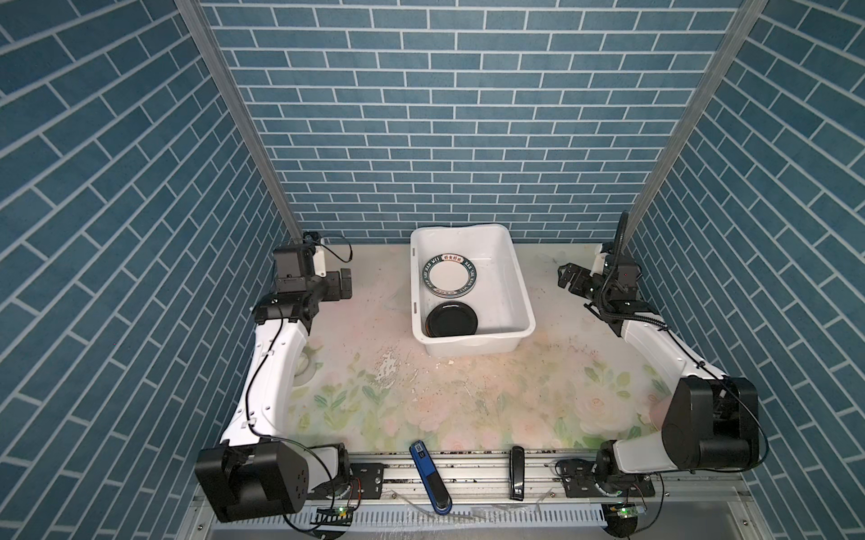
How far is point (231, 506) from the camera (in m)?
0.40
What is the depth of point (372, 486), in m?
0.74
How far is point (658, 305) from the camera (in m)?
1.06
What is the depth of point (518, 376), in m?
0.92
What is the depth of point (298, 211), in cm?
114.5
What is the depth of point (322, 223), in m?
1.21
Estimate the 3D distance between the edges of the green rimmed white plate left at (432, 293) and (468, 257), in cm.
18.6
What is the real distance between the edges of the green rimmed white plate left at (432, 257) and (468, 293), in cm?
18.6
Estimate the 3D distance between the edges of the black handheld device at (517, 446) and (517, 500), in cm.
10.4
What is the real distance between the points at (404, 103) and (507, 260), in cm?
52.7
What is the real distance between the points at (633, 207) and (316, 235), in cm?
103.1
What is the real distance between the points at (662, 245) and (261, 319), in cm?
109.3
